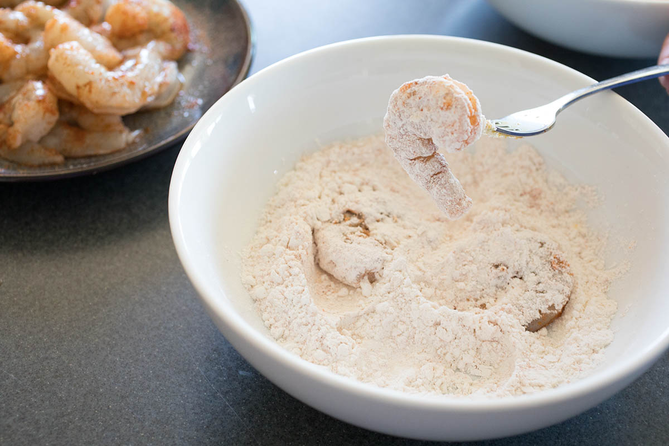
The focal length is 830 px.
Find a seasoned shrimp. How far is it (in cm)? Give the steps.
Location: (431, 132)
Edge pixels: (426, 77), (449, 218)
Span in the image = √((449 − 426)² + (218 − 77)²) = 143 px
Physical span ≈ 6.0 cm
Depth = focal length × physical span / span in the image = 830 × 6.0 / 143 = 34.8 cm
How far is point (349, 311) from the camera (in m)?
0.36
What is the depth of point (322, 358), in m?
0.33
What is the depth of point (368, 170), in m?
0.43
